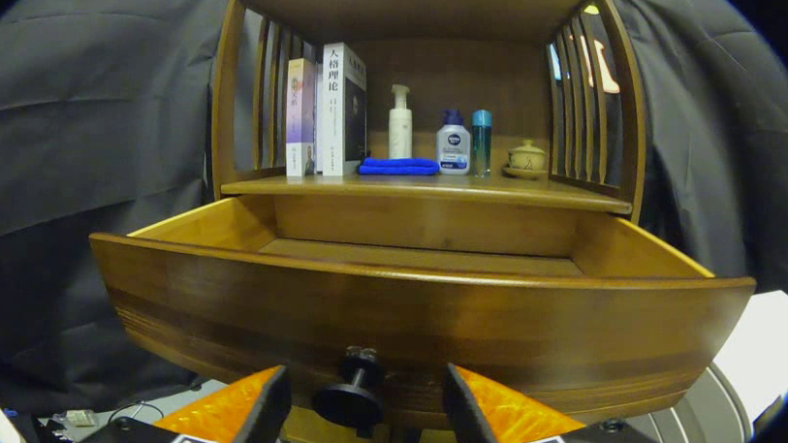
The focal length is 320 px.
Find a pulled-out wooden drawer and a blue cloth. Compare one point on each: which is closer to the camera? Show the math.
Pulled-out wooden drawer: at (534, 294), depth ≈ 13.3 cm
Blue cloth: at (374, 165), depth ≈ 52.4 cm
Depths: 13.3 < 52.4
Closer: pulled-out wooden drawer
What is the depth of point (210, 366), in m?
0.217
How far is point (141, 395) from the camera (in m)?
0.754
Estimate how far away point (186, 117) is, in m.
0.791
